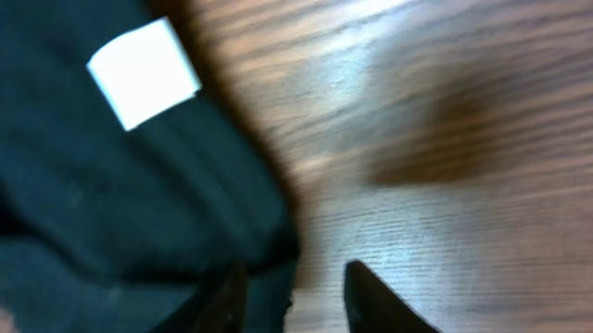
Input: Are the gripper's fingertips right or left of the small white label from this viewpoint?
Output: Right
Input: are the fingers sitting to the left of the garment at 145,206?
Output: No
